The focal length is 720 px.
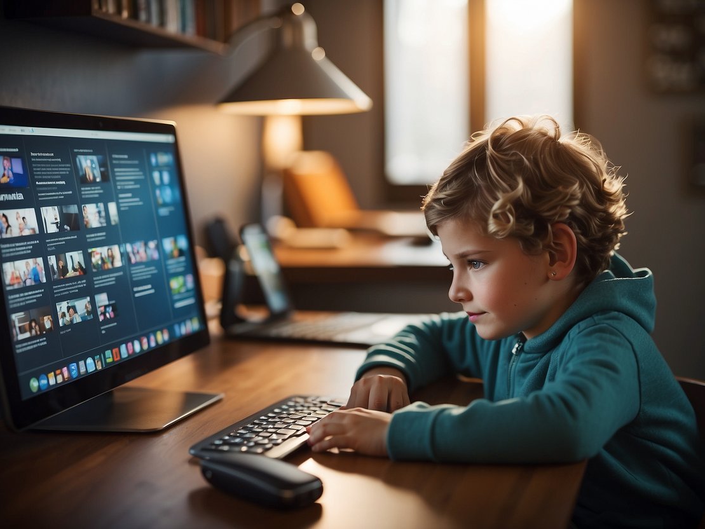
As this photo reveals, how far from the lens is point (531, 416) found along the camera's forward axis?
83cm

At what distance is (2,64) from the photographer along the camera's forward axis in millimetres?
1189

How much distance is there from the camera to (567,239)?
103 cm

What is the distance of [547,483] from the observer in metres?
0.80

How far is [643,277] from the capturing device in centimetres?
109

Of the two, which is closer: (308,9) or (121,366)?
(121,366)

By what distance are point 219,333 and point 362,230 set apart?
60.2 inches

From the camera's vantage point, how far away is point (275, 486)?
0.74 metres

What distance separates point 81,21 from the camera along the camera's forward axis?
1288mm

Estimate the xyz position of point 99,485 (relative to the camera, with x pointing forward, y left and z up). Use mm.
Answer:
(823, 291, -254)

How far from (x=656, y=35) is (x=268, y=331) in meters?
3.08

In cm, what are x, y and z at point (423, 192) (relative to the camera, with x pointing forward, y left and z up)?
(421, -41, 42)

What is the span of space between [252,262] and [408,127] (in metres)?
2.66

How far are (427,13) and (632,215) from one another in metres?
1.63

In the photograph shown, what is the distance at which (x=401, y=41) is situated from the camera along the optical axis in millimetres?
4238

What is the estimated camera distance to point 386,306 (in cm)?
264

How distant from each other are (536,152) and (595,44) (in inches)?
127

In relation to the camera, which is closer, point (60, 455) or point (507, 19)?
point (60, 455)

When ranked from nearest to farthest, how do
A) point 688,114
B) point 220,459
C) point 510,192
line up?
point 220,459, point 510,192, point 688,114

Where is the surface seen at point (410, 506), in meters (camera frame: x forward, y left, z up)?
(0.76, -0.06, -0.26)

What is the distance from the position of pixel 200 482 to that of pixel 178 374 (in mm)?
548

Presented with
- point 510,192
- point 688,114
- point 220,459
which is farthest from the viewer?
point 688,114
